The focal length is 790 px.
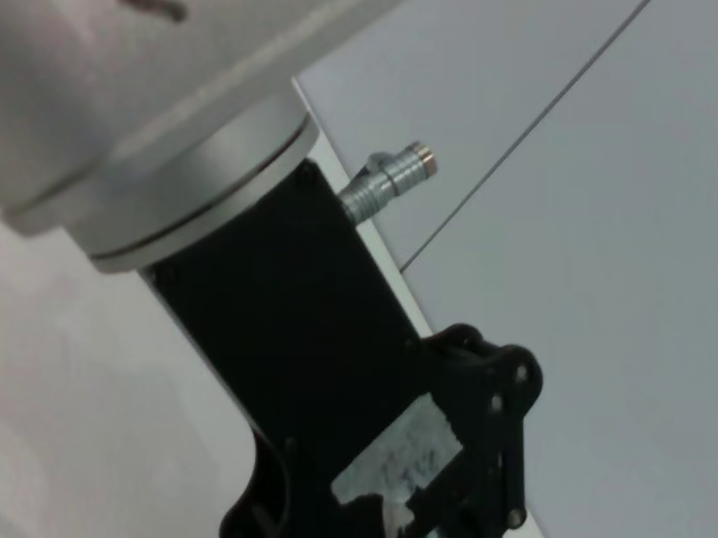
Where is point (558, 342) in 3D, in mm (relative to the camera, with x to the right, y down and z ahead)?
(124, 46, 500)

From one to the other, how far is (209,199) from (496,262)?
0.415 m

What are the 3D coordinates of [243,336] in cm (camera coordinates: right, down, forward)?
(-2.4, 1.4, 16.4)

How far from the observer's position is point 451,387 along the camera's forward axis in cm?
18.7

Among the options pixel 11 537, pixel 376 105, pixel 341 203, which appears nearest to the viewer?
pixel 341 203

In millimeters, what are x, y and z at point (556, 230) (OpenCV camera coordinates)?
(125, -24, 506)

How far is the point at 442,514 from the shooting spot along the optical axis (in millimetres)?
194

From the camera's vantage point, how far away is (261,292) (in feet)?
0.535

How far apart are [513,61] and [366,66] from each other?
6.24 inches

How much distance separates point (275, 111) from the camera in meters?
0.151

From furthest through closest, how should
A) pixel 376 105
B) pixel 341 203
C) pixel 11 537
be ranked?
pixel 376 105
pixel 11 537
pixel 341 203

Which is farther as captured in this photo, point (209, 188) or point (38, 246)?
point (38, 246)

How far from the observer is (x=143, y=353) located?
1.270ft

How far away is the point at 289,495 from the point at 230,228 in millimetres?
62

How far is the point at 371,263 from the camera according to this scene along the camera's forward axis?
0.172 meters

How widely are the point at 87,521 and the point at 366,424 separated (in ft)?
0.618

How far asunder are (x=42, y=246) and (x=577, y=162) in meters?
0.313

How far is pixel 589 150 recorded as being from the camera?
1.605ft

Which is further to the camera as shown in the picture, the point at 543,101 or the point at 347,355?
the point at 543,101

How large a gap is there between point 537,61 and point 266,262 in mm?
410

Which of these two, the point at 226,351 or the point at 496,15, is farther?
the point at 496,15

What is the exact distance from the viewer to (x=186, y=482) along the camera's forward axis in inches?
14.01

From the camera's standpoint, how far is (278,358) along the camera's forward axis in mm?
168
